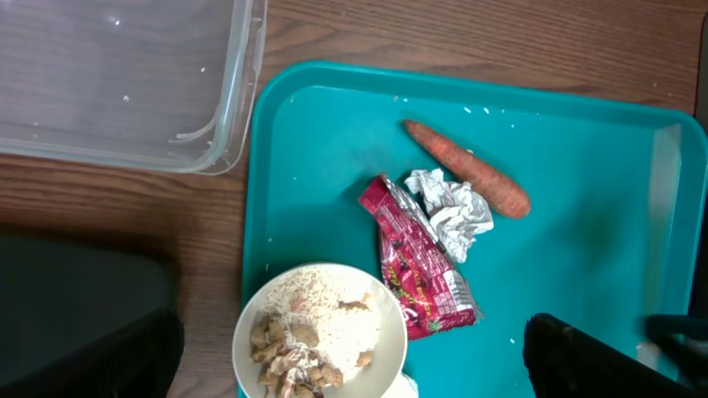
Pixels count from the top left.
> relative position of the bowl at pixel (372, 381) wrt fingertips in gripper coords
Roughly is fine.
The fingertips need to go 1 centimeter to the right, 16 centimeters down and 11 centimeters forward.
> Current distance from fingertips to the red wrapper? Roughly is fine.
I estimate 18 centimeters.
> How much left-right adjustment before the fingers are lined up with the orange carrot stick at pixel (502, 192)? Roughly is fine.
Should be 11 centimeters to the right.
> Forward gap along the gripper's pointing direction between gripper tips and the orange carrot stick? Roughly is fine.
Close to 18 centimeters.
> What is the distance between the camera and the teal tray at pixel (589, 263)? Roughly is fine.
33 centimeters from the camera.
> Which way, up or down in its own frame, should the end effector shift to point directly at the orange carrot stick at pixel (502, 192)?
In the tool frame, the vertical direction toward the orange carrot stick at pixel (502, 192) is down.
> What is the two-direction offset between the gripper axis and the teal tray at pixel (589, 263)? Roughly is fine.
Aligning the claw with the teal tray at pixel (589, 263) in the gripper's own frame takes 22 centimeters to the right and 13 centimeters down.
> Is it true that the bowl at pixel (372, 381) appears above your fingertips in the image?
No.
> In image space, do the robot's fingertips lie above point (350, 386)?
Yes.
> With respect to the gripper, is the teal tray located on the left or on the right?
Hmm, right.
